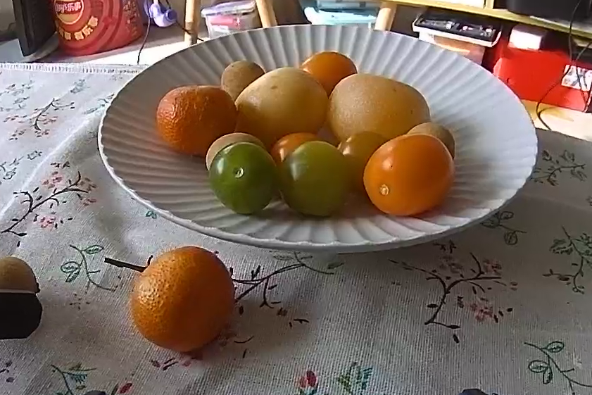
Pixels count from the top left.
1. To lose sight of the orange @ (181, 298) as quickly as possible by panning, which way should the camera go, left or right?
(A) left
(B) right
(B) right
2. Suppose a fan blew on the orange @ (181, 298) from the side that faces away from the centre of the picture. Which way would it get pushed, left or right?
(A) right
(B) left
(A) right
